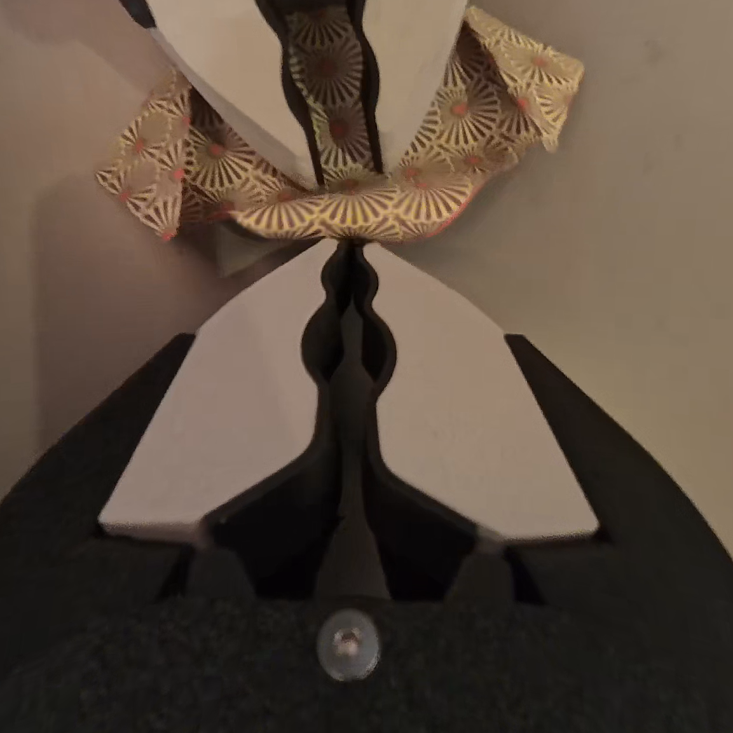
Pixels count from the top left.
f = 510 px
**What's the camera's distance to pixel [631, 16]? Round it.**
About 14 cm

**What distance separates pixel [721, 601] from the camera? Round it.**
About 6 cm

**So which is further, pixel [54, 406] or pixel [212, 401]?**
Pixel [54, 406]

